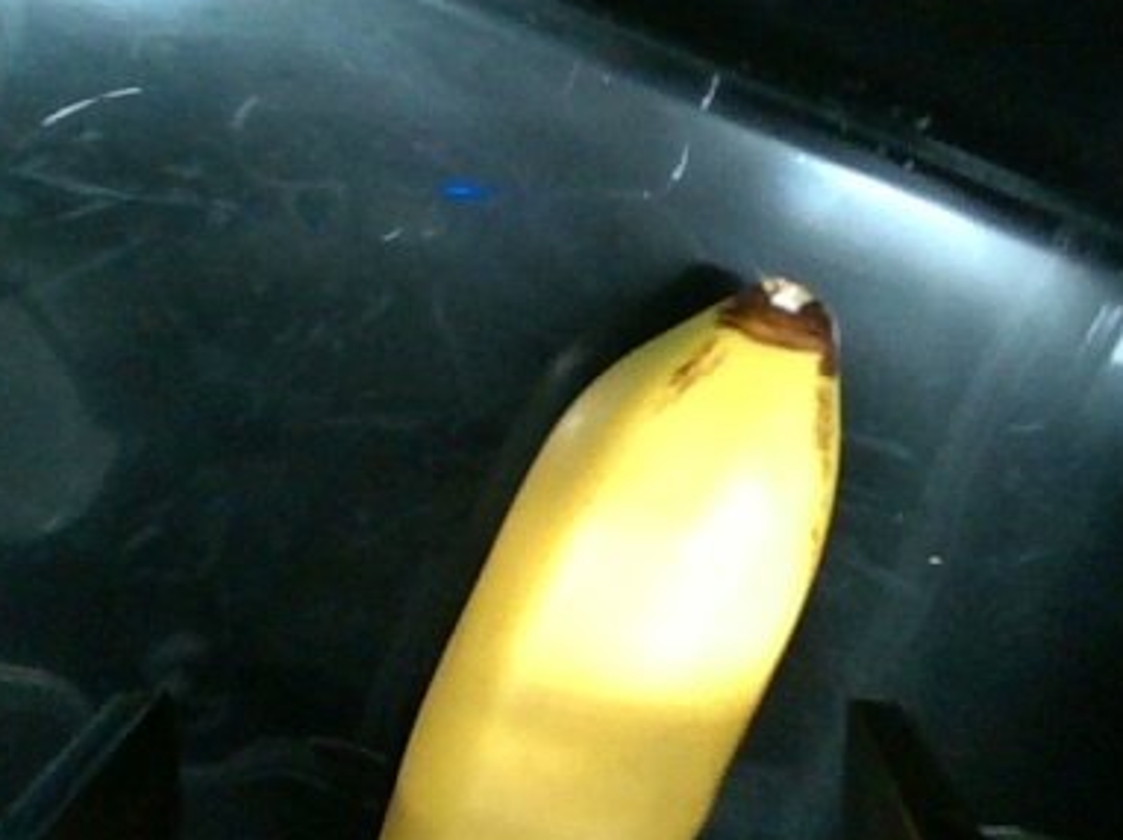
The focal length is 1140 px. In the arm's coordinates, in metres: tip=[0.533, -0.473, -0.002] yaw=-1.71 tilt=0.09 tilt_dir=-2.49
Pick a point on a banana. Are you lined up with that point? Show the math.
Banana: pixel (627, 621)
Where the gripper would land: (510, 772)
Error right in the image ≈ 0.014 m
Error up in the image ≈ 0.039 m
Image right, in the arm's axes = (cos(yaw), sin(yaw)) = (cos(-1.71), sin(-1.71)) = (-0.139, -0.990)
Image up, in the arm's axes = (-sin(yaw), cos(yaw)) = (0.990, -0.139)
Move = error right × image right + error up × image up = 0.014 × (-0.139, -0.990) + 0.039 × (0.990, -0.139) = (0.037, -0.019) m
Goal = tip + move = (0.533, -0.473) + (0.037, -0.019) = (0.570, -0.492) m
Distance to move = √(0.037² + (-0.019)²) = 0.042 m
Lined up (within 0.02 m)? 0.042 ≥ 0.02, so no
